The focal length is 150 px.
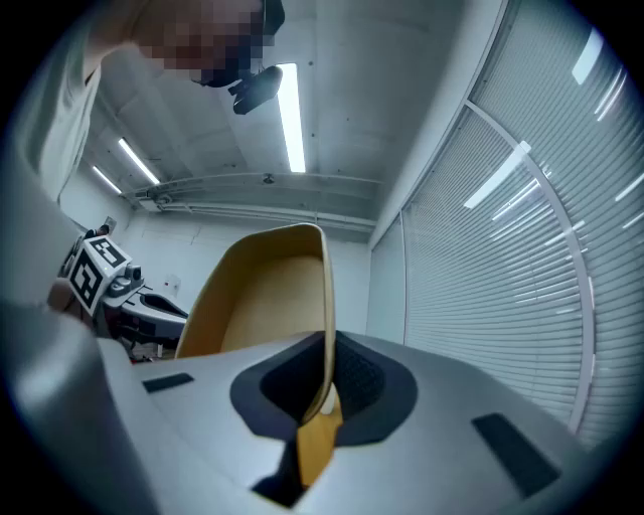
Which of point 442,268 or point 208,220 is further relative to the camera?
point 208,220

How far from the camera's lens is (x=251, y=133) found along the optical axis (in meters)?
2.054

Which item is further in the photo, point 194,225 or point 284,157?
point 194,225

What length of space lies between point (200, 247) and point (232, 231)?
0.858 m

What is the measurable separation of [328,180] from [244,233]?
203.3cm

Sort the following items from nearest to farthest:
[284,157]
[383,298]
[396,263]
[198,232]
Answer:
[396,263] < [383,298] < [284,157] < [198,232]

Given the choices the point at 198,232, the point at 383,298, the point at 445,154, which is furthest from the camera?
the point at 198,232

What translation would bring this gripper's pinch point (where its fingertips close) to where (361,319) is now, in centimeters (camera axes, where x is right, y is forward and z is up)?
(59.4, 211.4, -92.9)

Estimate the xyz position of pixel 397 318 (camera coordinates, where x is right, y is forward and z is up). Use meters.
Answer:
(0.660, 1.222, -0.556)

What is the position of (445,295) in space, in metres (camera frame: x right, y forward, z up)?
(0.693, 0.720, -0.224)

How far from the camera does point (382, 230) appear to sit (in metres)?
2.010

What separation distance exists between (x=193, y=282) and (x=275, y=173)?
105.56 inches

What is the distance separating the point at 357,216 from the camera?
2.873 meters

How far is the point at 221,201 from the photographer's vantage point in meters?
2.992

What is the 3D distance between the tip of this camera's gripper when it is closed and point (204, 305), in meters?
0.112

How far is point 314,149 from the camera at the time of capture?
2.262 metres

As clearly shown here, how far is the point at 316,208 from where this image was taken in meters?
2.897

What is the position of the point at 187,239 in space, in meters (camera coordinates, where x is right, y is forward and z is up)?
(-3.288, 2.939, 0.392)

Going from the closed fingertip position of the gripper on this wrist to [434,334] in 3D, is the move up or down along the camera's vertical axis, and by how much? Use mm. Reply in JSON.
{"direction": "down", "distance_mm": 414}

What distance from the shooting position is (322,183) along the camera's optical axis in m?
2.714

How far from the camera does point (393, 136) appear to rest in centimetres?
179.2

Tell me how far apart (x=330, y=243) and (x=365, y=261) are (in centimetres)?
72.6

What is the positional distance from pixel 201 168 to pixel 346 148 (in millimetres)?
3341

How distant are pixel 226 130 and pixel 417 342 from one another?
12.840 feet

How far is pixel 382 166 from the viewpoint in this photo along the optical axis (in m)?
2.290

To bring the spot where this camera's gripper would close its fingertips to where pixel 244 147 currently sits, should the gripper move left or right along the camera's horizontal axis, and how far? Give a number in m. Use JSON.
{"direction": "left", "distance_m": 1.488}

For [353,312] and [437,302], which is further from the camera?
[353,312]
